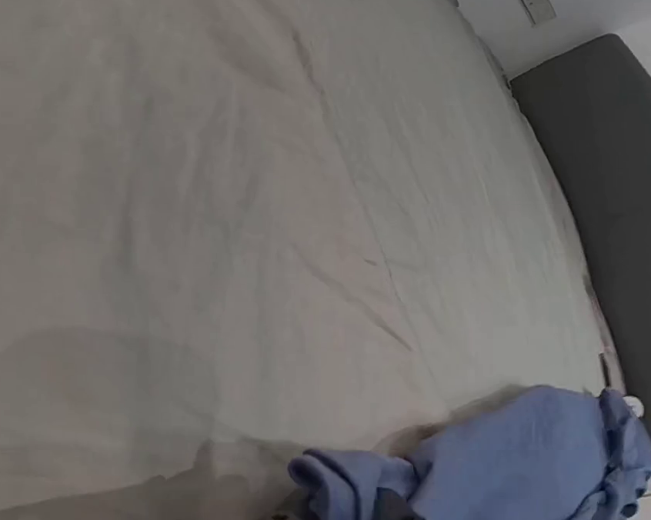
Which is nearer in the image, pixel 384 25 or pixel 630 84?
pixel 384 25

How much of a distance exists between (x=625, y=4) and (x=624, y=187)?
776 mm

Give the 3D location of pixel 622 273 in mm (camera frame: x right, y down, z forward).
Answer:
(863, 21, 1086)

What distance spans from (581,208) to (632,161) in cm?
24.1

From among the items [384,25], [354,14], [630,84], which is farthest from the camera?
[630,84]

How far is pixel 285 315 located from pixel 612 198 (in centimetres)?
138.2

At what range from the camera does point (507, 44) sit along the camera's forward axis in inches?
57.26

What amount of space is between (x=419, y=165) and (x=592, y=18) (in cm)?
160.4

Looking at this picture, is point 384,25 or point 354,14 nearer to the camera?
point 354,14

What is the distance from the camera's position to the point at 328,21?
29.3cm

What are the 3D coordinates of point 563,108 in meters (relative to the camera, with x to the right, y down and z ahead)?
(0.845, -0.568, 1.374)

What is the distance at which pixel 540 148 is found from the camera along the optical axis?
4.526ft

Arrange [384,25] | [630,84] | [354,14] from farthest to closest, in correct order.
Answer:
[630,84] → [384,25] → [354,14]

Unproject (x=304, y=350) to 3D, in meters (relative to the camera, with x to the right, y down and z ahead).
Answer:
(-0.007, 0.031, 0.147)

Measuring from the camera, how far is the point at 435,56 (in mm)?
541

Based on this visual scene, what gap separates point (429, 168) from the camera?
1.104 feet

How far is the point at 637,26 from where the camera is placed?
4.210 feet

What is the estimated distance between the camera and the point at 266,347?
134mm

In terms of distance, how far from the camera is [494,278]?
0.364 m

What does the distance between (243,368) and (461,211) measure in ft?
0.928

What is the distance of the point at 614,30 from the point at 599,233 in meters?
0.901

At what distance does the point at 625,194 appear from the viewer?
3.749 feet

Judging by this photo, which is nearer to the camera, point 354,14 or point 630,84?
point 354,14
